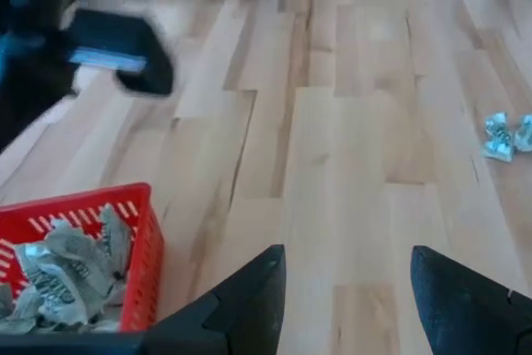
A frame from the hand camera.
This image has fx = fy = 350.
Distance, please: fingertips to the red basket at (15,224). Use a full sentence.
Answer: From the fingertips, the distance to the red basket comes to 26.2 centimeters.
